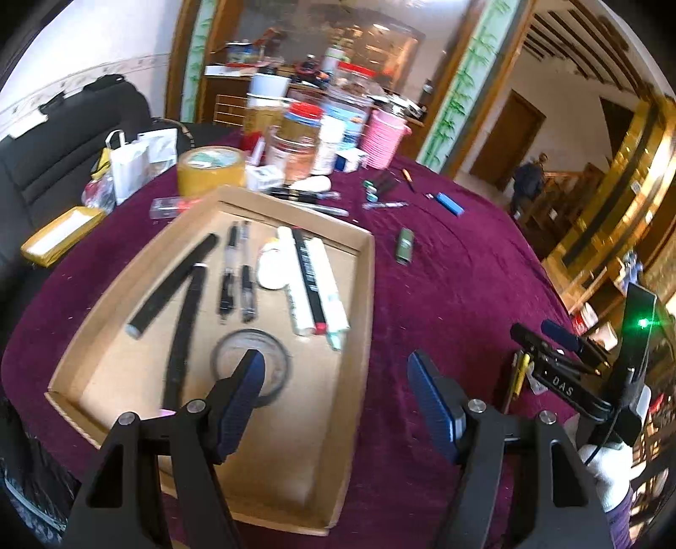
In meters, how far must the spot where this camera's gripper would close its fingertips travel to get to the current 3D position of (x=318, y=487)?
0.10

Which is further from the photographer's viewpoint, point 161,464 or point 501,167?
point 501,167

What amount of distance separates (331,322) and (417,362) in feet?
0.43

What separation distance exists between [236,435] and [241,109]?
1.45 m

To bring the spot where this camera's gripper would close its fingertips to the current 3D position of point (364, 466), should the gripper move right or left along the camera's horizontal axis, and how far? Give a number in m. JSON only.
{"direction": "right", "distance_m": 0.022}

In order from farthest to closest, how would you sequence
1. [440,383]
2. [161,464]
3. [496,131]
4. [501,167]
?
[501,167] > [496,131] > [161,464] > [440,383]

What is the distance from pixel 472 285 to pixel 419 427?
0.838ft

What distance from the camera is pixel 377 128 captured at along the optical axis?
496 mm

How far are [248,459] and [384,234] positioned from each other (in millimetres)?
338

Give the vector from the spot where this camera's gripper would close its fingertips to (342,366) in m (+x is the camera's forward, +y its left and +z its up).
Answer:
(0.077, -0.005, -0.033)

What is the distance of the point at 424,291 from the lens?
32.2cm

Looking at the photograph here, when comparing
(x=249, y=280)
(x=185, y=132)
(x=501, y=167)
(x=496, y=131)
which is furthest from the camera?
(x=501, y=167)

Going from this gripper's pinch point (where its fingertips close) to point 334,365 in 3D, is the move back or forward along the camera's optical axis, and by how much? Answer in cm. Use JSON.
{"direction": "forward", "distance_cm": 8.1}

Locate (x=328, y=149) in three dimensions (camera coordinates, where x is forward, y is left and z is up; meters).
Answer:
(0.417, 0.013, 0.240)

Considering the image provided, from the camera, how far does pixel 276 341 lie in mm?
188

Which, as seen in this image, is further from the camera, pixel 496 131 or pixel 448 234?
pixel 496 131

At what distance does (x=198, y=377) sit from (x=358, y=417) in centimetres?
11.9

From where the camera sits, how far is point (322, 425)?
172 millimetres

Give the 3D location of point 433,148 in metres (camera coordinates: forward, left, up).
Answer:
(1.265, -0.557, 0.781)

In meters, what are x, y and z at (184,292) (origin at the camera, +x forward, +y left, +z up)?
(0.209, 0.140, -0.008)

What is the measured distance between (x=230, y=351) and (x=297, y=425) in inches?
2.87

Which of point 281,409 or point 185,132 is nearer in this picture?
point 281,409

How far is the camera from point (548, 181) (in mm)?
2218

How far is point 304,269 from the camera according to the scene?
10.15 inches

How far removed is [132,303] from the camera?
17.8 cm

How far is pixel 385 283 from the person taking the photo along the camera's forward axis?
308mm

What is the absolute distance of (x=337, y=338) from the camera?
226 millimetres
